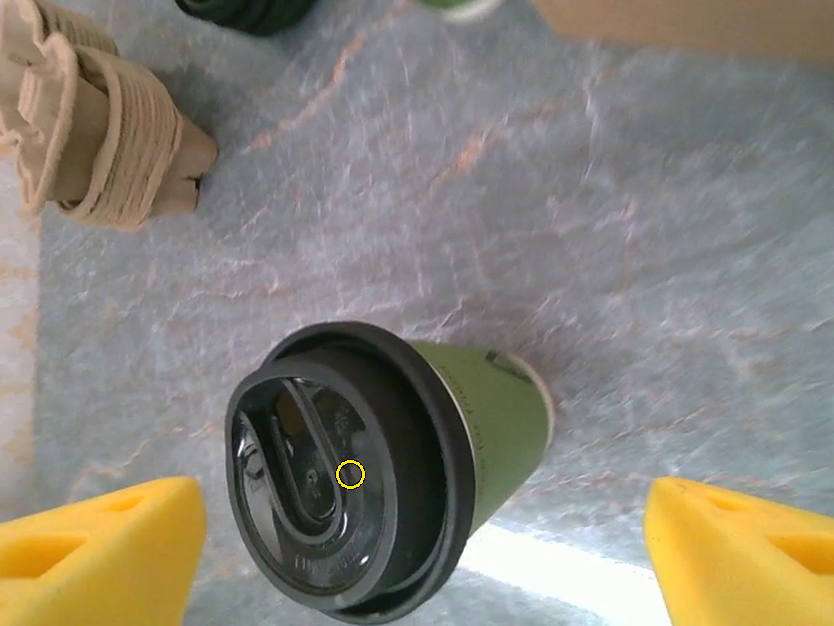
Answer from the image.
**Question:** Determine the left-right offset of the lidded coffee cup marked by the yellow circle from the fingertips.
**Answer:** 20 mm left

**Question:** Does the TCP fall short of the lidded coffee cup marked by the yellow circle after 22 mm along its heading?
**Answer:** yep

